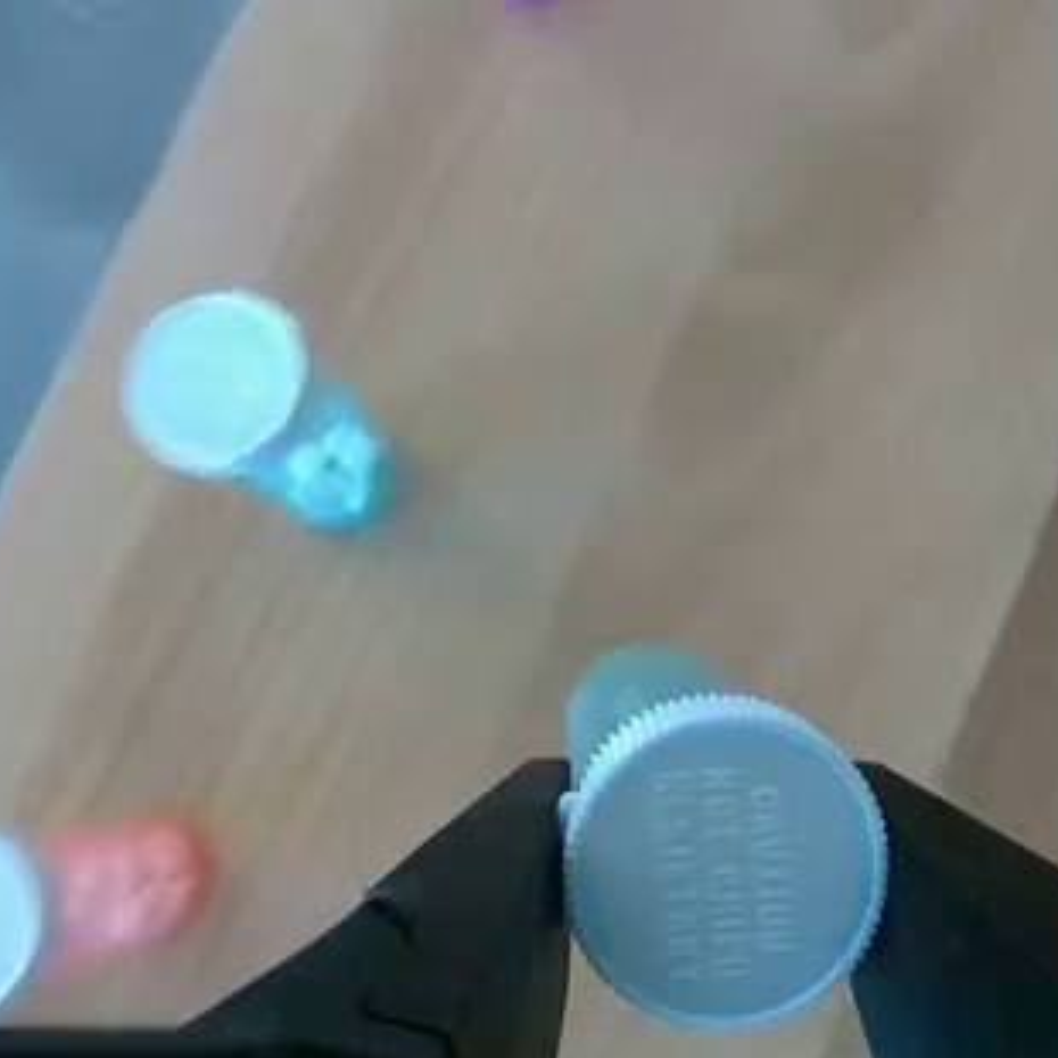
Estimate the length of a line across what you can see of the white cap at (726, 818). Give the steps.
Real span ~ 2.7 cm
Endpoints: (726, 697), (726, 1028)
Span in pixels = 1028 - 697 = 331 px
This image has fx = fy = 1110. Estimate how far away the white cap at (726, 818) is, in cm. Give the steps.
Distance from the camera = focal length * real span / span in pixels = 1110 * 2.7 / 331 = 9.1 cm
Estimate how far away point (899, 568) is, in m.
0.21
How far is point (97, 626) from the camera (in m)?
0.22
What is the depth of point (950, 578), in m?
0.21
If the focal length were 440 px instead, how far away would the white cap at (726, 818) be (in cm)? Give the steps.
Distance from the camera = focal length * real span / span in pixels = 440 * 2.7 / 331 = 3.6 cm
